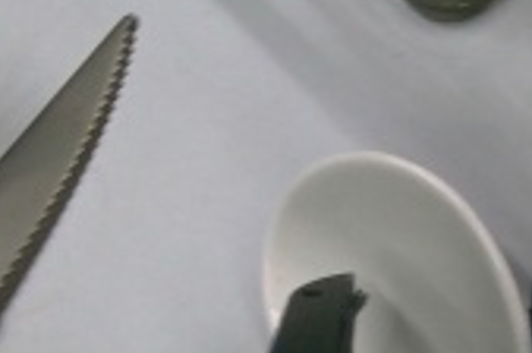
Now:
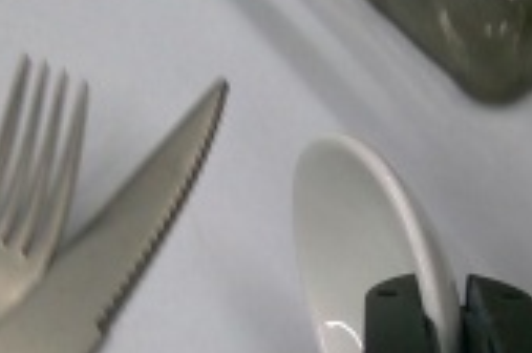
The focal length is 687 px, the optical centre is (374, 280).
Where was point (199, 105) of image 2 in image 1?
[103, 45]
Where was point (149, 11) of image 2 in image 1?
out of view
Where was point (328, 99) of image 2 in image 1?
[256, 28]
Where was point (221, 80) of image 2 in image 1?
[130, 16]
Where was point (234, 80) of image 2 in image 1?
[146, 15]
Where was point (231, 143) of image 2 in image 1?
[142, 87]
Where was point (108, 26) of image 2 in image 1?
out of view
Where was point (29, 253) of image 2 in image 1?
out of view
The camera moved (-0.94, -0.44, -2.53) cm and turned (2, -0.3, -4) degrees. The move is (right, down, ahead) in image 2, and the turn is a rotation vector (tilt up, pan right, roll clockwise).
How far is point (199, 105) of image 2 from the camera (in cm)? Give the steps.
In image 1: (103, 45)
Lens distortion: small
With the camera's turn undone = (103, 45) rotated by (-2, 0.3, 4) degrees = (126, 54)
Parallax in x = 126 - 199 = -73 px
Pixels from centre = 126 - 374 = -248 px
Depth = (focal length × move right - pixels from centre × move ahead) / parallax = (687 × (-0.94) - (-248) × (-2.53)) / (-73) = (-645.78 - 627.44) / (-73) = -1273.22 / (-73) = 17.4 cm
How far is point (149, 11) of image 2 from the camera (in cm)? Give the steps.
In image 1: out of view, so can't triangulate
Depth by eye ≈ 18.7 cm
